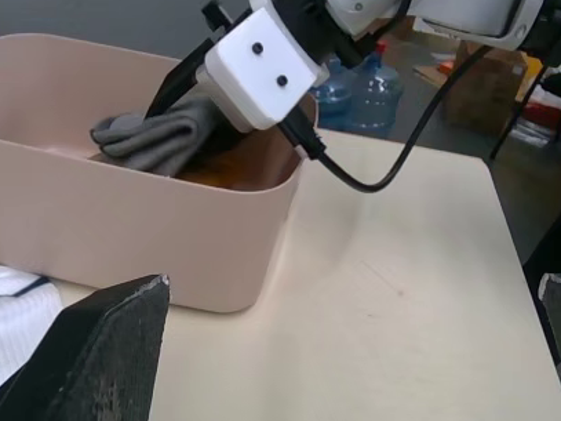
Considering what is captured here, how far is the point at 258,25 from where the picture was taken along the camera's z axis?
26.8 centimetres

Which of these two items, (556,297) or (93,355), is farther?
(556,297)

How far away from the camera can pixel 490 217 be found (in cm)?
48.3

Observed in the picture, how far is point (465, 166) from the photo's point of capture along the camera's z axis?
1.864ft

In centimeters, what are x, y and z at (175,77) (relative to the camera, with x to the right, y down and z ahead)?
(-6.2, -7.9, 33.2)

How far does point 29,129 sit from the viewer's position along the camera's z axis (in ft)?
1.464

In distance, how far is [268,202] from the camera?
0.291 metres

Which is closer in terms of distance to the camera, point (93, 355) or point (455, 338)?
point (93, 355)

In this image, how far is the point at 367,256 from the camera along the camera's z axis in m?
0.412

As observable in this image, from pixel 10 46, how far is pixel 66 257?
181 millimetres

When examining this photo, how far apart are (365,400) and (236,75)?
0.186 meters

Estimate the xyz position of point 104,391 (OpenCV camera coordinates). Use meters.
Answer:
(-0.023, 0.023, 0.070)

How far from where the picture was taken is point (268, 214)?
0.301 m

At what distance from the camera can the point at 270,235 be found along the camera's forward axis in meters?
0.319

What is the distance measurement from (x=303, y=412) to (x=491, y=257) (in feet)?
0.733

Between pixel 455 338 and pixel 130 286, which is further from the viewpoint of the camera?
pixel 455 338

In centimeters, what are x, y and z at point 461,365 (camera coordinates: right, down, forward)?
(11.2, 9.6, 32.8)

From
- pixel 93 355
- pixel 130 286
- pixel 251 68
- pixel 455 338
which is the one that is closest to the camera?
pixel 93 355

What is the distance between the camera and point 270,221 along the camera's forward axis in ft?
1.013

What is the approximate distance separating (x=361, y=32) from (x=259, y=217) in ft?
0.377

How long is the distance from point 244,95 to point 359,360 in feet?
0.553

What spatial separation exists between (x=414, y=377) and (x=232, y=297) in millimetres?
119

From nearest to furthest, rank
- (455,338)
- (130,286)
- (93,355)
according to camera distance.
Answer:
(93,355) → (130,286) → (455,338)
